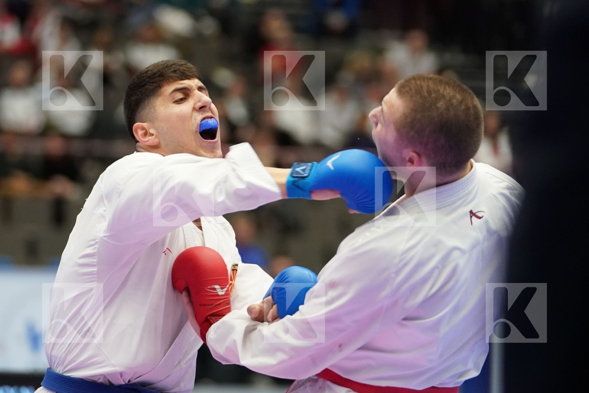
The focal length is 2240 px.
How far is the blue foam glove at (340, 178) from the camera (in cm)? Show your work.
Endpoints: (291, 167), (393, 188)
True span ~ 21.2 cm
Span in pixels = sqrt((393 - 291)**2 + (188 - 167)**2) = 104 px
Distance from the camera = focal length * true span / span in pixels = 2240 * 21.2 / 104 = 456.6 cm
